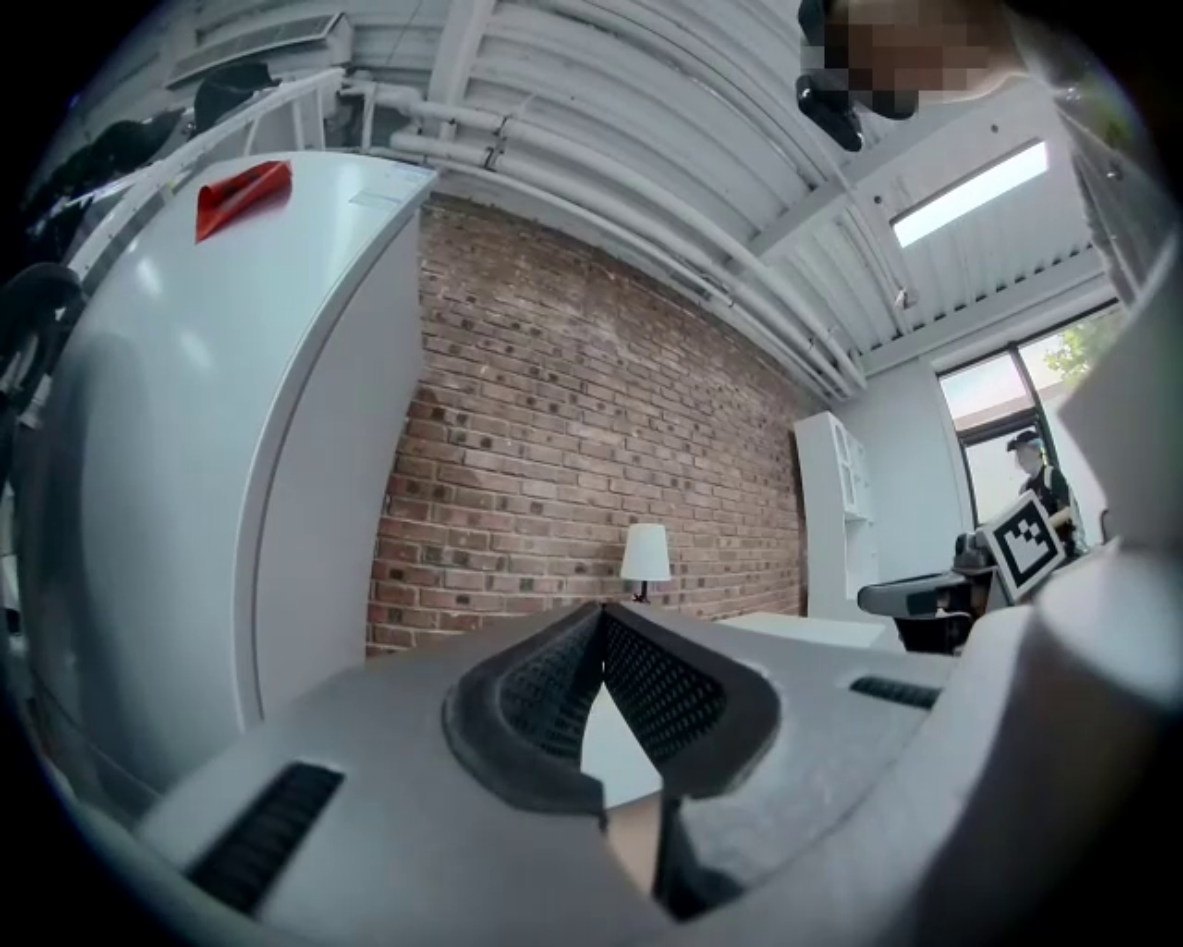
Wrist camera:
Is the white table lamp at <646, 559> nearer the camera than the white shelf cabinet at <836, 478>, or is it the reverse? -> The white table lamp.
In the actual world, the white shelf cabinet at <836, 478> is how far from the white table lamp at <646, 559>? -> About 142.4 cm.
